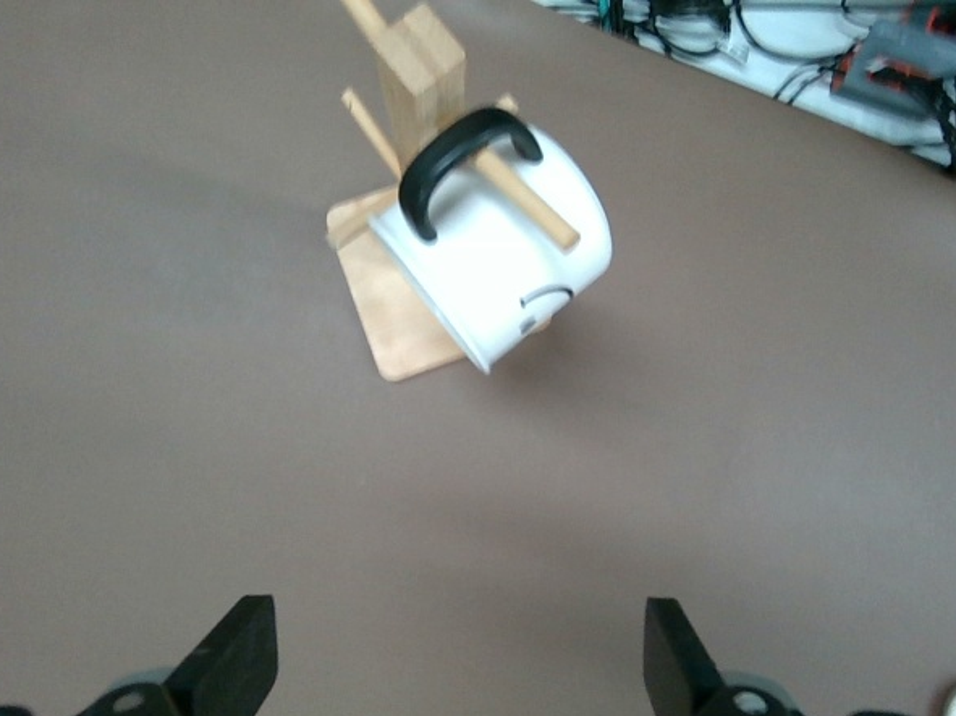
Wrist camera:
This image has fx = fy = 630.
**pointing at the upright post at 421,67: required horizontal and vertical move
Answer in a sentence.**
Move 0.018 m to the left and 0.176 m up to align with the upright post at 421,67.

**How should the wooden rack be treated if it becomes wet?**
Wipe it dry promptly so that the wood does not warp or stain.

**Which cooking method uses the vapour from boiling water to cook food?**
Steaming.

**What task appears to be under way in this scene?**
Hanging a mug on a rack, or removing it.

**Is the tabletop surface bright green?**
No, it is brownish grey.

